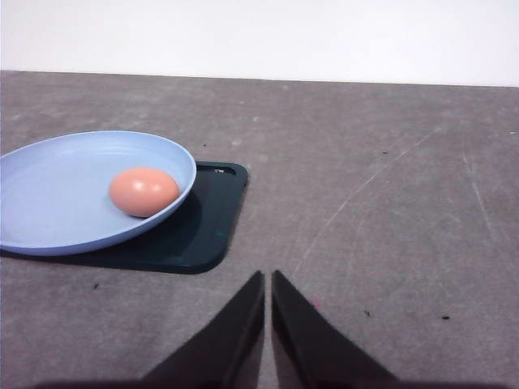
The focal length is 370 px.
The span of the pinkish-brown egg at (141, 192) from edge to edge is 5 centimetres.
